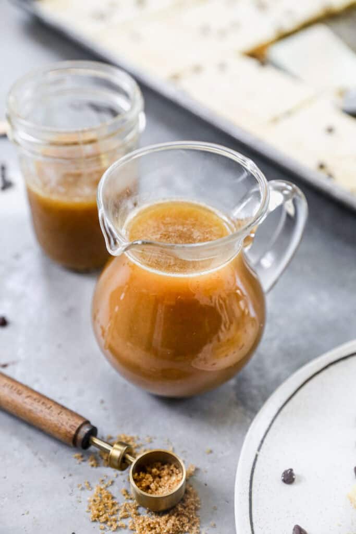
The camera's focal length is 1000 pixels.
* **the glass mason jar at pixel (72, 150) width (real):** 6.2cm
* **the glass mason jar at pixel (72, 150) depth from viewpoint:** 49.7cm
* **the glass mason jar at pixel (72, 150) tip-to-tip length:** 10.6cm
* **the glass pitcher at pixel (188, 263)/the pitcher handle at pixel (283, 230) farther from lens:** the pitcher handle
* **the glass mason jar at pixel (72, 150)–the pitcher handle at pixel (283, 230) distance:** 11.2cm
